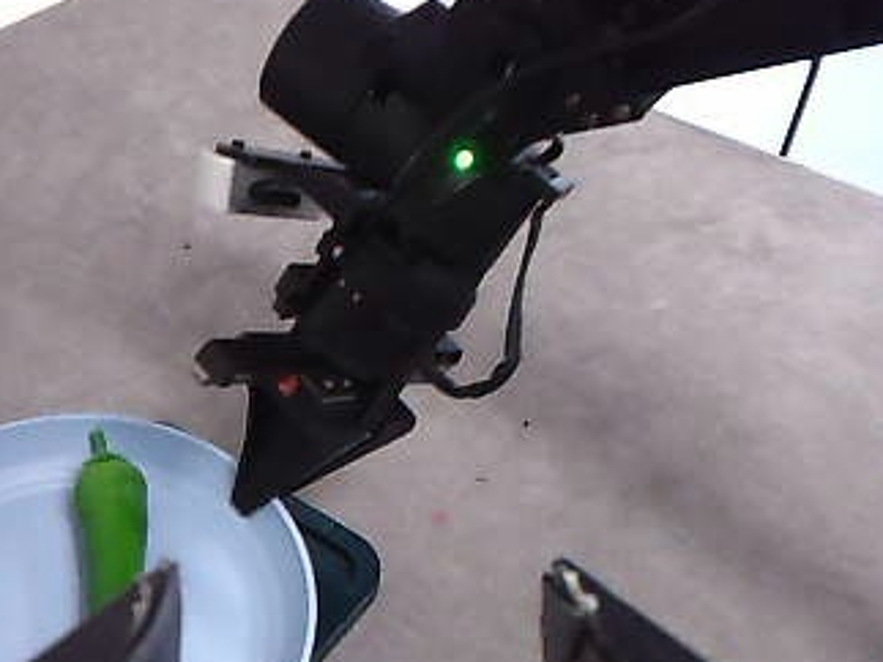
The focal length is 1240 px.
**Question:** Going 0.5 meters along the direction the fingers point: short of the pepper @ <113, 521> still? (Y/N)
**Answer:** N

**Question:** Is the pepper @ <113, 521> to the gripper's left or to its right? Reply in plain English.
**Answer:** Horizontally, the pepper @ <113, 521> is offset from the gripper to the left.

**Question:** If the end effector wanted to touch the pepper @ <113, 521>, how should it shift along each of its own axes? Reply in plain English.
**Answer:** The TCP reaches the pepper @ <113, 521> after a tool-frame translation of 0.113 meters left, 0.194 meters down and 0.383 meters forward.

